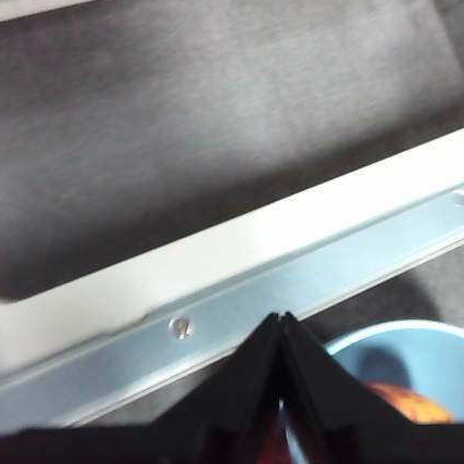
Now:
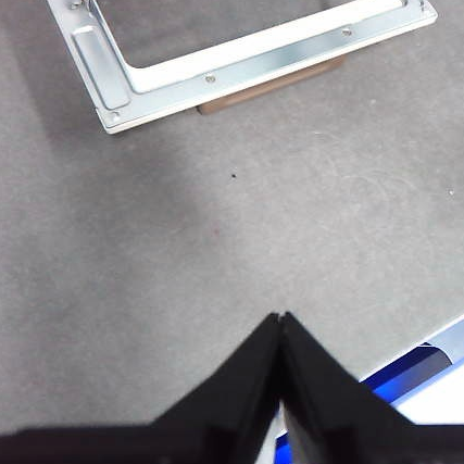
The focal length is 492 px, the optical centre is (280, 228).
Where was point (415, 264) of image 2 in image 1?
out of view
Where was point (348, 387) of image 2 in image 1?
on the gripper
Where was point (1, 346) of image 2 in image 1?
out of view
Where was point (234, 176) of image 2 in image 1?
out of view
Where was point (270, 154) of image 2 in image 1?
hidden
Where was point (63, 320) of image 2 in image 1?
out of view
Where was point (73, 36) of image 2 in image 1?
out of view
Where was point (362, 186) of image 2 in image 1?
out of view
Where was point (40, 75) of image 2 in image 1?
out of view
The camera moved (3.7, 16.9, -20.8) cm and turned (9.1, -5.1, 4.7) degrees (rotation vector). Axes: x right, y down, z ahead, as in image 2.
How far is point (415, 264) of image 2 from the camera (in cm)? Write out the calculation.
In image 1: out of view, so can't triangulate
Estimated depth ≈ 39.2 cm
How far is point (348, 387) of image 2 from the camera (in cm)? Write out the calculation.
In image 1: it moves with the camera, so can't triangulate
Estimated depth ≈ 9.0 cm
